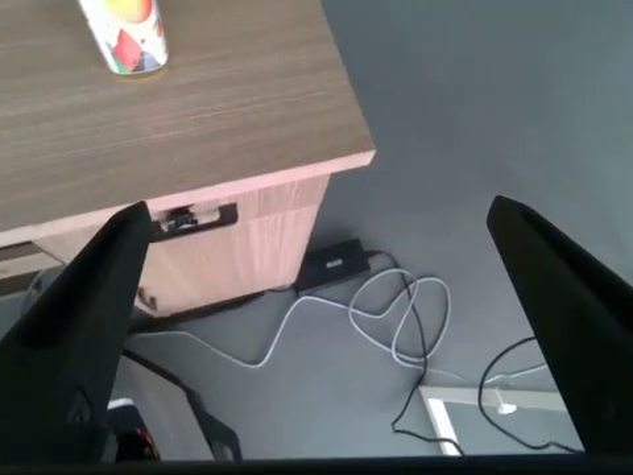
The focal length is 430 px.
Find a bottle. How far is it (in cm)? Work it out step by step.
Position in the image: (127, 32)
Endpoints: (95, 40), (163, 26)
Size in the image = sqrt((163 - 95)^2 + (40 - 26)^2) = 69 px
Physical size: about 6.2 cm
Distance = focal length * physical size / size in the image = 430 * 6.2 / 69 = 38.6 cm
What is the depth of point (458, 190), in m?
1.25
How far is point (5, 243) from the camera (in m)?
0.40
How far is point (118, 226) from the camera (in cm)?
10.4
